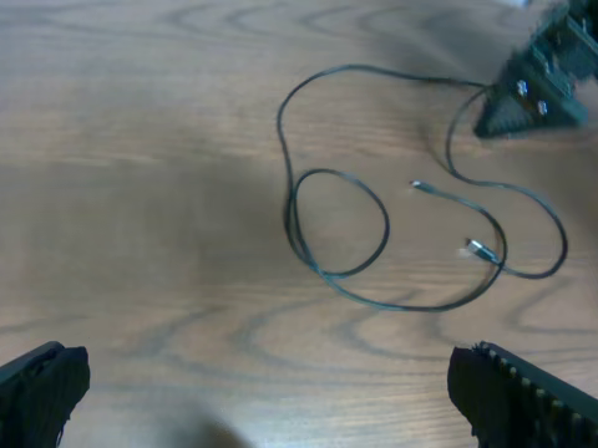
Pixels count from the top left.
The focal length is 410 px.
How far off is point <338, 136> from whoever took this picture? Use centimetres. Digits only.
53.5
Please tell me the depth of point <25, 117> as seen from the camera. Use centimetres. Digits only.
47.3
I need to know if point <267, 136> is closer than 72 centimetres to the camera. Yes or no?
yes
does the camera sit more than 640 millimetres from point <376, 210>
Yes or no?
no
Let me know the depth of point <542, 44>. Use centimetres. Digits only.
29.1
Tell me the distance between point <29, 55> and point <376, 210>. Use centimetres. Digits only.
49.9
